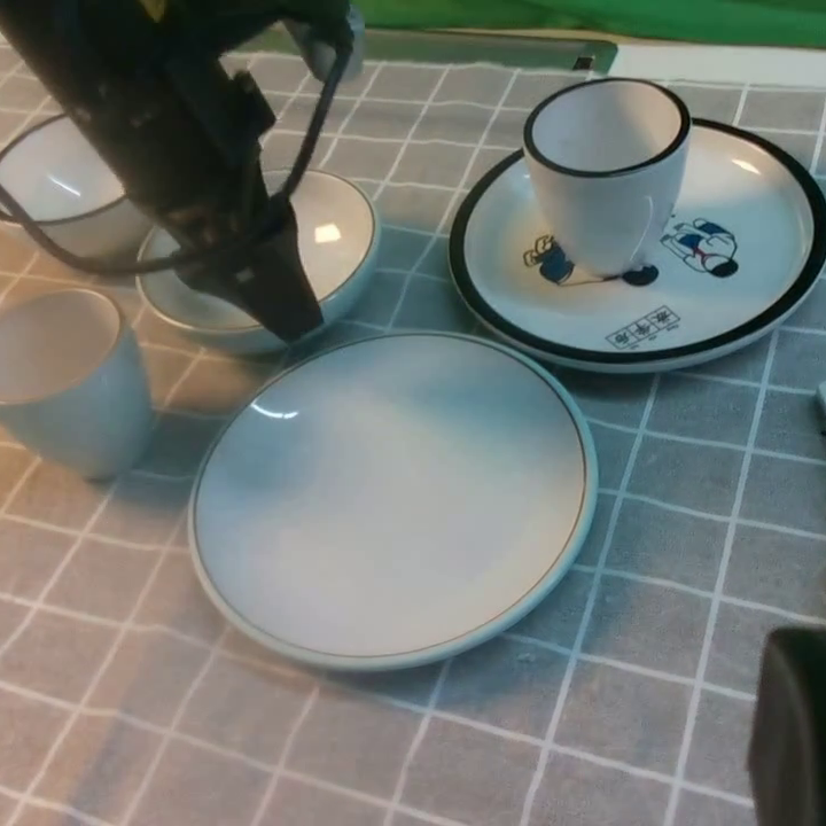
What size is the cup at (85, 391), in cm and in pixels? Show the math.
Real size ≈ 9.1 cm
Edges: (3, 310), (144, 450)
Size in pixels = √((144 - 3)² + (450 - 310)²) = 199 px
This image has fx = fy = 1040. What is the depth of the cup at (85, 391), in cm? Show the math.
Depth = focal length × real size / size in pixels = 1040 × 9.1 / 199 = 47.6 cm
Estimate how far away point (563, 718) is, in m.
0.40
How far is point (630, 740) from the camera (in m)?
0.39
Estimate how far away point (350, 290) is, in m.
0.54
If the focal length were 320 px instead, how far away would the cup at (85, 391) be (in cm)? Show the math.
Depth = focal length × real size / size in pixels = 320 × 9.1 / 199 = 14.6 cm
